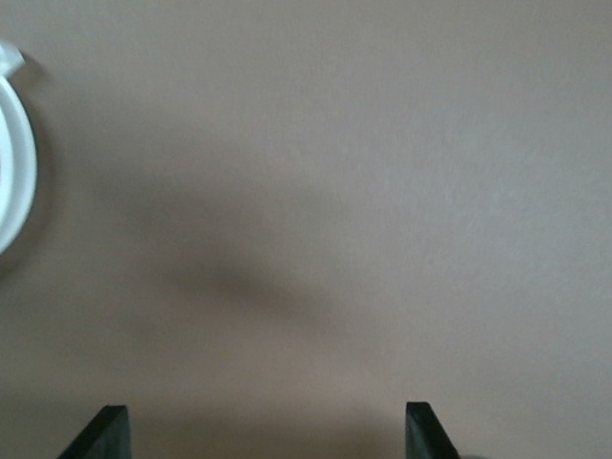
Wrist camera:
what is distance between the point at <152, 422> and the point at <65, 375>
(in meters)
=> roughly 0.066 m
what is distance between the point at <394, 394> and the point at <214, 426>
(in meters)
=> roughly 0.121 m
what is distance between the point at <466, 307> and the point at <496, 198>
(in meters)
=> roughly 0.071 m
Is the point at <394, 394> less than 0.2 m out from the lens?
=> no
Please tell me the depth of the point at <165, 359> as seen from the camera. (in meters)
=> roughly 0.303 m
